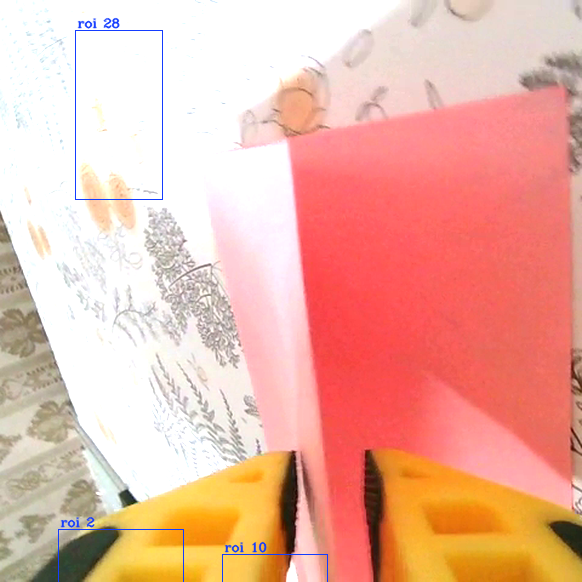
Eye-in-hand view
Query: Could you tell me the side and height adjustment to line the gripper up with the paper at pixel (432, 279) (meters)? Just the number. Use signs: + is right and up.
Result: 0.016, 0.041
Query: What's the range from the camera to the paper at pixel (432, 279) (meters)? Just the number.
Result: 0.075
